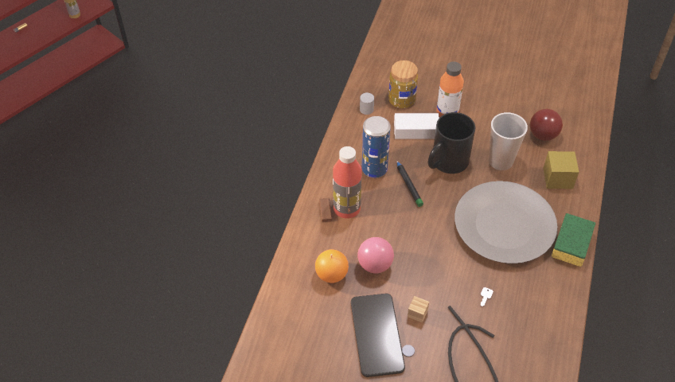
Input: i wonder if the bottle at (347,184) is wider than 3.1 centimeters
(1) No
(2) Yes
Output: (2)
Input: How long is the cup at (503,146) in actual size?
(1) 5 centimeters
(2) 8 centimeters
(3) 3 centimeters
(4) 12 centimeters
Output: (4)
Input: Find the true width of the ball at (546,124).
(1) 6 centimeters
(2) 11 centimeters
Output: (1)
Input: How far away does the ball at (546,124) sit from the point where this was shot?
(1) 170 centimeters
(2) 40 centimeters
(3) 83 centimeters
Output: (1)
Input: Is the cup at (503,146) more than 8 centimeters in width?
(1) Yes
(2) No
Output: (2)
